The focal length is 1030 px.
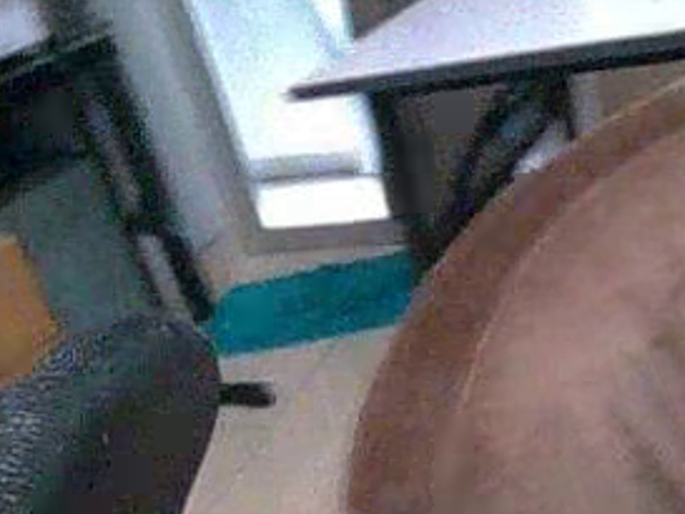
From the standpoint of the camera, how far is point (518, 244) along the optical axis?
0.673 metres

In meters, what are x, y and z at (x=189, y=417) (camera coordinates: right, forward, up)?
(-0.014, 0.099, -0.015)

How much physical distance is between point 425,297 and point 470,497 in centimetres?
14.8

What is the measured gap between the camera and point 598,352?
2.089ft

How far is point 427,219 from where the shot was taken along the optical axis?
3.599ft

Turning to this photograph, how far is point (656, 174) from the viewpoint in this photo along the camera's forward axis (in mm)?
682

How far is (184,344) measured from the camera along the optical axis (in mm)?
101

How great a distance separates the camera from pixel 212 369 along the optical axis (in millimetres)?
109

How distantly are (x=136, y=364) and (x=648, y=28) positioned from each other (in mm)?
839

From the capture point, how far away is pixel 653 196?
67.4 centimetres

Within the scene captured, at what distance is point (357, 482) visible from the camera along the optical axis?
63.3 cm

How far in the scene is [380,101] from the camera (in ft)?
3.364

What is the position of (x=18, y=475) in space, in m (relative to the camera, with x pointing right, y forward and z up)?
(-0.021, 0.069, -0.015)

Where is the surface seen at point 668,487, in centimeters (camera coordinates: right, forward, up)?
(21.3, 64.2, -15.1)
